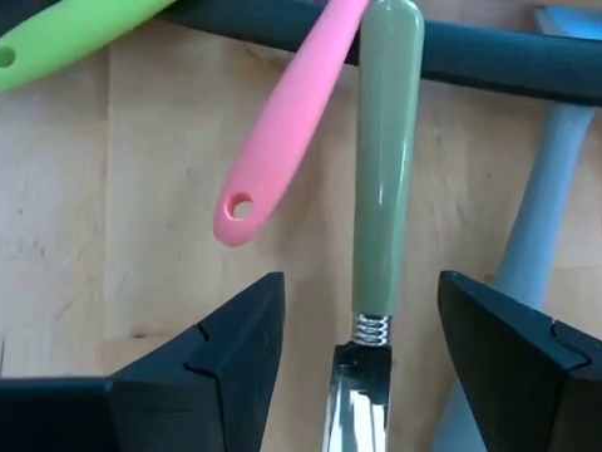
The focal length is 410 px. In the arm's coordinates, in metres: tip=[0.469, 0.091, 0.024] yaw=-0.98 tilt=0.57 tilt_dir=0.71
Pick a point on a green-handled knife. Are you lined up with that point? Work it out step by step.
Green-handled knife: pixel (384, 165)
Where the gripper would land: (370, 294)
Gap right in the image ≈ 0.005 m
Gap up in the image ≈ 0.038 m
Image right, in the arm's axes = (cos(yaw), sin(yaw)) = (cos(-0.98), sin(-0.98)) = (0.557, -0.830)
Image up, in the arm's axes = (-sin(yaw), cos(yaw)) = (0.830, 0.557)
Move = gap right × image right + gap up × image up = 0.005 × (0.557, -0.830) + 0.038 × (0.830, 0.557) = (0.034, 0.017) m
New position = tip + move = (0.469, 0.091) + (0.034, 0.017) = (0.503, 0.108) m
Length of the move = √(0.034² + 0.017²) = 0.038 m
Lined up (within 0.02 m)? 0.038 ≥ 0.02, so no
